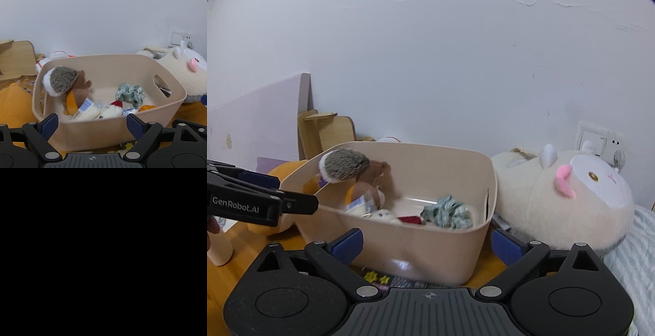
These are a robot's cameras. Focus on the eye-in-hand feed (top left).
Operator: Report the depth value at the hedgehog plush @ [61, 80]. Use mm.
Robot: 284 mm
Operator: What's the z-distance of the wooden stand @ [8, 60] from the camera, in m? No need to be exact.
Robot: 0.43 m
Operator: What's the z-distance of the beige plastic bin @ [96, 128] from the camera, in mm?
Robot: 208 mm
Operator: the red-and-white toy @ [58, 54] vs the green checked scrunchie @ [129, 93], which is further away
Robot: the red-and-white toy
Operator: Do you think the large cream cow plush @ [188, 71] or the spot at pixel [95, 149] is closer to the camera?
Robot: the spot at pixel [95, 149]
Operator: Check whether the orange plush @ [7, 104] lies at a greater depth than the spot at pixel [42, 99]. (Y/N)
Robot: N
